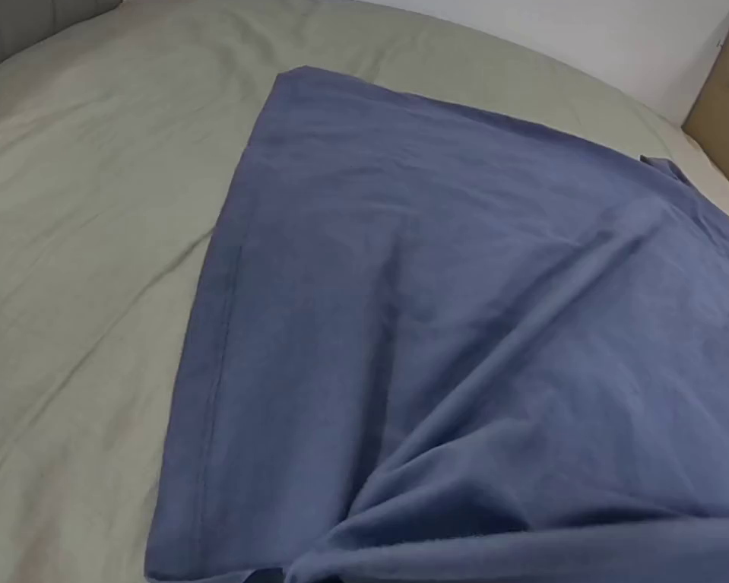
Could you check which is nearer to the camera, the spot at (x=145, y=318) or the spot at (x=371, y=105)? spot at (x=145, y=318)
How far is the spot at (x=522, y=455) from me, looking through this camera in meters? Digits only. 0.165
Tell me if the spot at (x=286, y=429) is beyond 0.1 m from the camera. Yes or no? Yes.
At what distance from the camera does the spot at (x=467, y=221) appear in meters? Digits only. 0.280
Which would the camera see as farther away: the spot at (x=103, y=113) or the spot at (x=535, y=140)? spot at (x=535, y=140)
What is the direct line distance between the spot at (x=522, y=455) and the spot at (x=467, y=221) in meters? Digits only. 0.160
